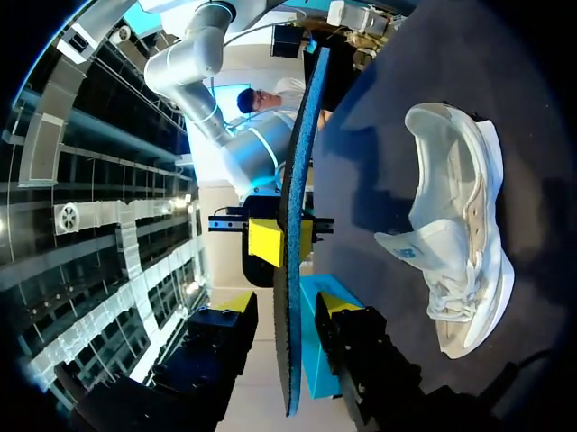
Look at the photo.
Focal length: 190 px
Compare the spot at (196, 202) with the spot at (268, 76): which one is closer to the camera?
the spot at (268, 76)
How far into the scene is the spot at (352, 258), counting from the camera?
approximately 1.8 ft
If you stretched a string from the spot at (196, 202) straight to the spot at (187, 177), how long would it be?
approximately 3.1 ft
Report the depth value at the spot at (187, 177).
approximately 19.1 ft
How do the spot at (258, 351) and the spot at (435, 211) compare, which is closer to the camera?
the spot at (435, 211)
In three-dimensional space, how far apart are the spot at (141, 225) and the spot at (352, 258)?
approximately 17.4 ft
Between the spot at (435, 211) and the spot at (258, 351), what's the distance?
approximately 7.9 ft
